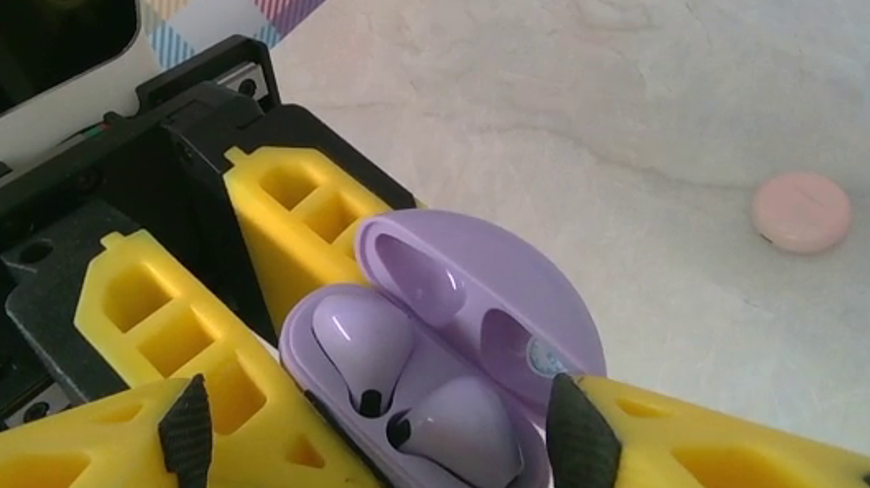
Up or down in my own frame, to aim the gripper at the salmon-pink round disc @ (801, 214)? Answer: down
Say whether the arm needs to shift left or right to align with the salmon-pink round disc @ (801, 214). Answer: right
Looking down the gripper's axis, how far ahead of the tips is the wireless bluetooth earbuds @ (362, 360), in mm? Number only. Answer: 7
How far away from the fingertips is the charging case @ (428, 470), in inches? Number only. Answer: 0.4
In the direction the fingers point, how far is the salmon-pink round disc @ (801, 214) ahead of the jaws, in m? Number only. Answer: 0.256
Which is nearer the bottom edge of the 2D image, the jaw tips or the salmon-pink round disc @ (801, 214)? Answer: the jaw tips
